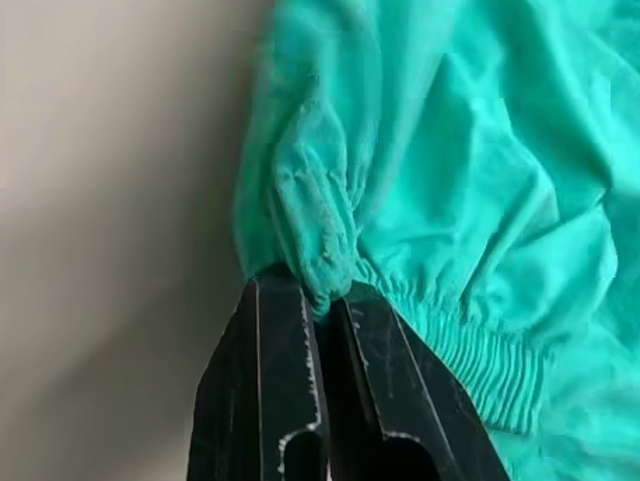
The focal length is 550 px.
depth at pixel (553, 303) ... 5.4 inches.
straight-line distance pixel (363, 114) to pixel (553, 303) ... 2.9 inches.
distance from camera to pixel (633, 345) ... 6.7 inches.
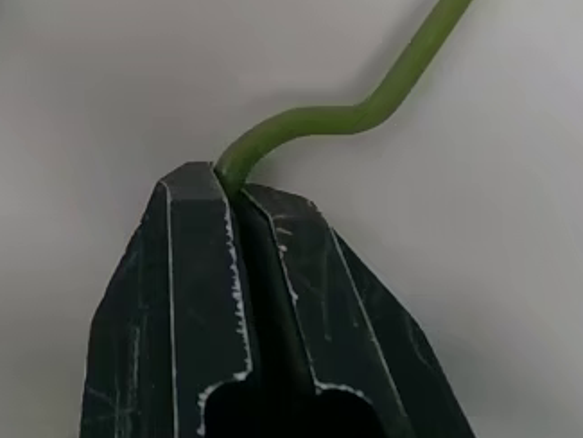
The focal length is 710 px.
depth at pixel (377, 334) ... 2.6 inches.
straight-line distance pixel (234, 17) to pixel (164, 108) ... 0.7 inches.
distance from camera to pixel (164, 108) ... 4.0 inches.
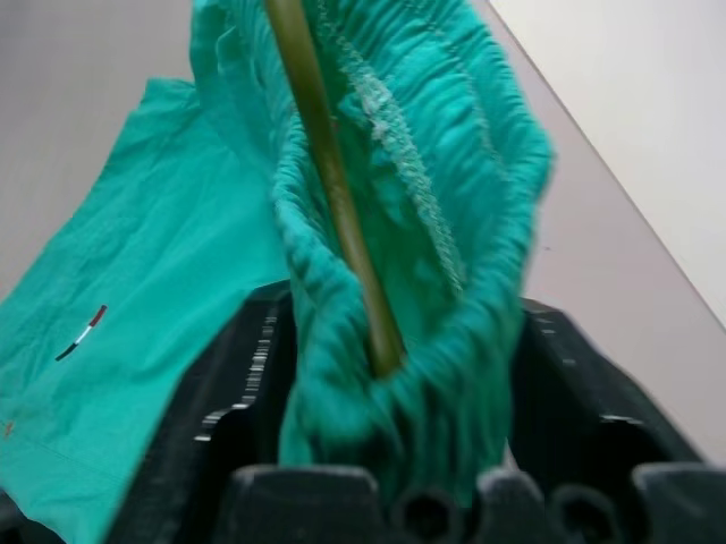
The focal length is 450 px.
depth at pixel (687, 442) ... 2.5 inches.
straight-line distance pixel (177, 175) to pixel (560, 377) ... 9.7 inches.
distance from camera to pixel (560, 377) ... 2.6 inches.
